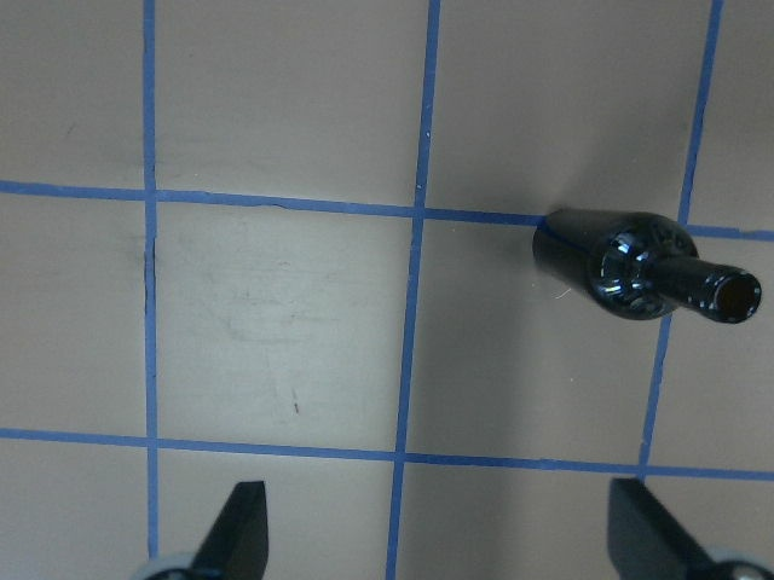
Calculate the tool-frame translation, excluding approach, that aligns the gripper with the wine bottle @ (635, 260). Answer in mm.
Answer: right 139; up 57
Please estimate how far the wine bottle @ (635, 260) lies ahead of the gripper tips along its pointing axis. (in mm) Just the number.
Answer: 192
